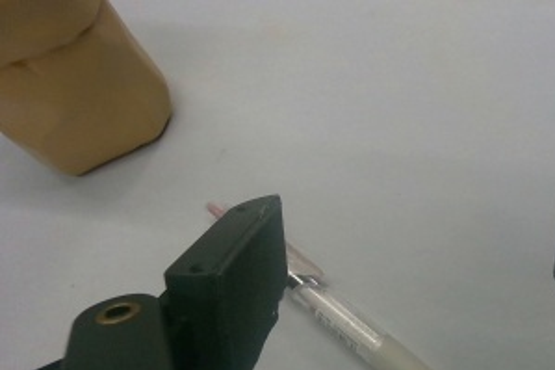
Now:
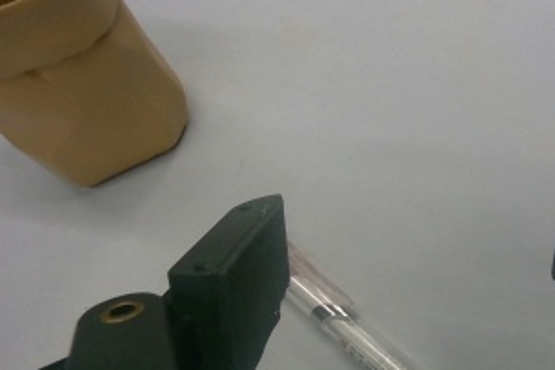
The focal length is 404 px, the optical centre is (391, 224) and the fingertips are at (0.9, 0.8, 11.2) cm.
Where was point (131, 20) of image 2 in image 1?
[115, 16]
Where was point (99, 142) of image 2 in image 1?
[84, 131]
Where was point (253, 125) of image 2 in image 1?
[234, 119]
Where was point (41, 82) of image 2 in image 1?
[28, 73]
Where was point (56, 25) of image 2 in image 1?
[42, 18]
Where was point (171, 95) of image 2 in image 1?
[155, 90]
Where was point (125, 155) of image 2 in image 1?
[110, 145]
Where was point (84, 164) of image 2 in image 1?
[71, 153]
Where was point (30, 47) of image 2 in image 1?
[17, 39]
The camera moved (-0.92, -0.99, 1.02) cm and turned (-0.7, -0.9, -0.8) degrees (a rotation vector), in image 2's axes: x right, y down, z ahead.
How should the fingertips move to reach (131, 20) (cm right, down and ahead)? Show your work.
Match in image 1: (115, 16)
Lens distortion: small
With the camera's turn undone = (115, 16) rotated by (0.7, 0.9, 0.8) degrees = (125, 8)
Shift in y = 8 - 20 = -12 px
Pixels from centre = 8 - 224 = -216 px
Depth = (focal length * move down - pixels from centre * move ahead) / shift = (404 * (-0.99) - (-216) * 1.02) / (-12) = (-399.96 - (-220.32)) / (-12) = -179.64 / (-12) = 15.0 cm
Right of the camera ≈ -9.8 cm
Down from the camera ≈ -7.7 cm
Offset = (right, down, depth) - fingertips = (-9.8, -7.7, 15.0) - (0.9, 0.8, 11.2) = (-10.7, -8.5, 3.8) cm
Between the fingers? no
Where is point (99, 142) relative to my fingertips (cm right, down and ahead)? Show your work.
Match in image 1: (84, 131)
Lens distortion: small
With the camera's turn undone = (84, 131) rotated by (0.7, 0.9, 0.8) degrees = (94, 123)
Shift in y = 123 - 142 = -19 px
Pixels from centre = 123 - 224 = -101 px
Depth = (focal length * move down - pixels from centre * move ahead) / shift = (404 * (-0.99) - (-101) * 1.02) / (-19) = (-399.96 - (-103.02)) / (-19) = -296.94 / (-19) = 15.6 cm
Right of the camera = (x - centre x) * depth / focal length = (99 - 391) * 15.6 / 404 = -11.3 cm
Down from the camera = (y - centre y) * depth / focal length = (142 - 224) * 15.6 / 404 = -3.2 cm
Offset = (right, down, depth) - fingertips = (-11.3, -3.2, 15.6) - (0.9, 0.8, 11.2) = (-12.2, -4.0, 4.4) cm
Between the fingers? no
